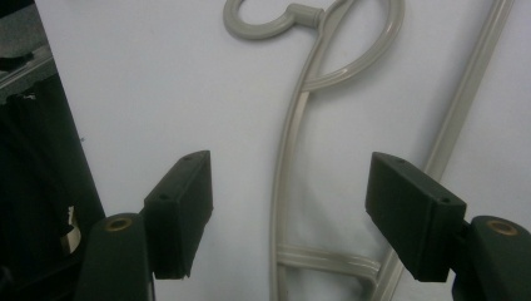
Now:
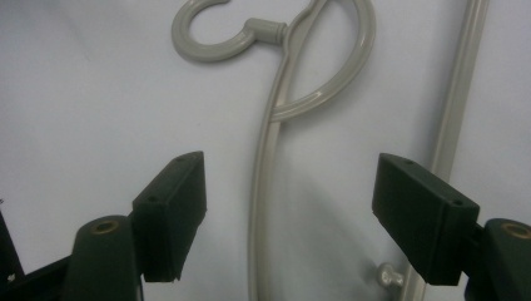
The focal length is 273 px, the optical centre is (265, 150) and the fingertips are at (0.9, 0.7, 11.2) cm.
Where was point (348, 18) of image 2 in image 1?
[380, 6]
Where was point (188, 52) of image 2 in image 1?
[236, 30]
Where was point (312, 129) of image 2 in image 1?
[336, 101]
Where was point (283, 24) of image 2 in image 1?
[320, 9]
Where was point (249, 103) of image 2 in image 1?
[284, 76]
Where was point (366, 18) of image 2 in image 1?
[395, 7]
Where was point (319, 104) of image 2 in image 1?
[345, 79]
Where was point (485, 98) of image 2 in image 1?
[497, 86]
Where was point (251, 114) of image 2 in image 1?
[284, 85]
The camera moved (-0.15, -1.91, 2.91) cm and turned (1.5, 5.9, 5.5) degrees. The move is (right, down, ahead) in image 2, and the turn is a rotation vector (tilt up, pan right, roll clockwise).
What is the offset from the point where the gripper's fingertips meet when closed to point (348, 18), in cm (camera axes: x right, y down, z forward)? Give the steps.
Match in image 1: (380, 6)
Lens distortion: small
Corrected for the turn = (380, 6) rotated by (-1.5, -5.9, -5.5) degrees = (334, 11)
Parallax in x = 334 - 348 = -14 px
Pixels from centre = 334 - 265 = 69 px
Depth = (focal length × move right - pixels from centre × move ahead) / parallax = (273 × (-0.15) - 69 × 2.91) / (-14) = (-40.95 - 200.79) / (-14) = -241.74 / (-14) = 17.3 cm
Right of the camera = (x - centre x) × depth / focal length = (348 - 265) × 17.3 / 273 = 5.3 cm
Down from the camera = (y - centre y) × depth / focal length = (18 - 150) × 17.3 / 273 = -8.4 cm
Offset = (right, down, depth) - fingertips = (5.3, -8.4, 17.3) - (0.9, 0.7, 11.2) = (4.4, -9.1, 6.1) cm
Between the fingers? no
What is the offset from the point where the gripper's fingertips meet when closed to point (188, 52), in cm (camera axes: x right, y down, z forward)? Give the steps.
Match in image 1: (236, 30)
Lens distortion: small
Corrected for the turn = (236, 30) rotated by (-1.5, -5.9, -5.5) degrees = (196, 41)
Parallax in y = 41 - 52 = -11 px
Pixels from centre = 41 - 150 = -109 px
Depth = (focal length × move down - pixels from centre × move ahead) / parallax = (273 × (-1.91) - (-109) × 2.91) / (-11) = (-521.43 - (-317.19)) / (-11) = -204.24 / (-11) = 18.6 cm
Right of the camera = (x - centre x) × depth / focal length = (188 - 265) × 18.6 / 273 = -5.2 cm
Down from the camera = (y - centre y) × depth / focal length = (52 - 150) × 18.6 / 273 = -6.7 cm
Offset = (right, down, depth) - fingertips = (-5.2, -6.7, 18.6) - (0.9, 0.7, 11.2) = (-6.1, -7.4, 7.4) cm
Between the fingers? no
